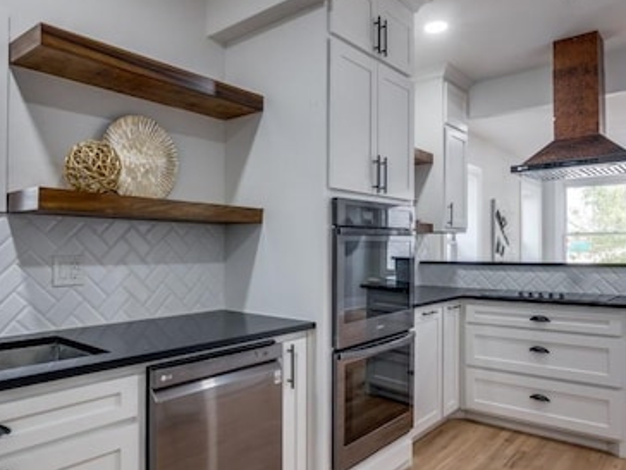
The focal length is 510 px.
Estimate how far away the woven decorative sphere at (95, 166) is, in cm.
200.2
